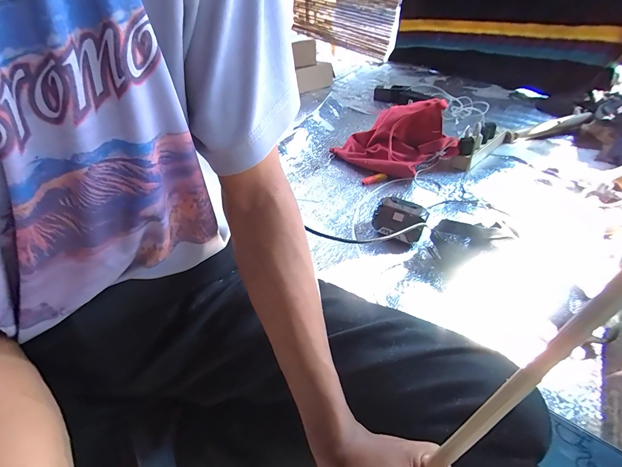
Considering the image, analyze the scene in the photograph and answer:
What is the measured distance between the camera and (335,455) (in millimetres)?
211

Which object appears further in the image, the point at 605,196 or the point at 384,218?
the point at 605,196

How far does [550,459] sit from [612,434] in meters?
0.096

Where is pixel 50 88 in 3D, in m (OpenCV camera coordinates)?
(-0.138, -0.077, 0.147)

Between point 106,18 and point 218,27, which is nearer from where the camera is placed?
point 106,18

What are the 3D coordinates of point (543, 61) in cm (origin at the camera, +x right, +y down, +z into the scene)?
(94.5, -70.1, 112.8)

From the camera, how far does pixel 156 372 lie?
306mm

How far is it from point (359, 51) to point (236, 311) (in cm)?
182.0

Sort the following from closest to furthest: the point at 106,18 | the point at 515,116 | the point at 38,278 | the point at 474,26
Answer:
1. the point at 106,18
2. the point at 38,278
3. the point at 515,116
4. the point at 474,26

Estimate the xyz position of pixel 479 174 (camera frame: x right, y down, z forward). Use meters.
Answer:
(0.461, -0.161, 0.756)

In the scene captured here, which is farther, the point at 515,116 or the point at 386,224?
the point at 515,116

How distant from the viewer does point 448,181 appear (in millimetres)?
741

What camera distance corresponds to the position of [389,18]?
1481mm

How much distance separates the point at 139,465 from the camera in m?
0.303

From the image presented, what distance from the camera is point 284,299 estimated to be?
241 mm

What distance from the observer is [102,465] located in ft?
0.940

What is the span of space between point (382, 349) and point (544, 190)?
730 millimetres

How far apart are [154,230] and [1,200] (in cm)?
8.6

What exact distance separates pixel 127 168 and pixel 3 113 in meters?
0.060

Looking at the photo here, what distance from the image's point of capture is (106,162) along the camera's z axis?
0.180 meters

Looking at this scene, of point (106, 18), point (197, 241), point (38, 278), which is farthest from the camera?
point (197, 241)

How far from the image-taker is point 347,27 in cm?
165.7

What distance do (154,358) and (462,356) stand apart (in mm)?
319
